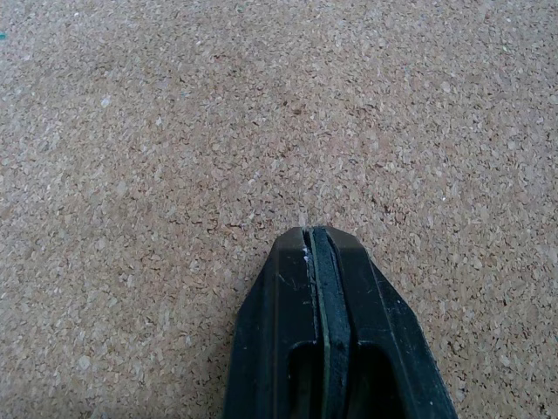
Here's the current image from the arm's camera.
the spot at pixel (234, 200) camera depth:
11.1 centimeters.
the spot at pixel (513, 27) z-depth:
13.0 centimeters.
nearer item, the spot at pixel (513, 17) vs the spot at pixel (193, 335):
The spot at pixel (193, 335).
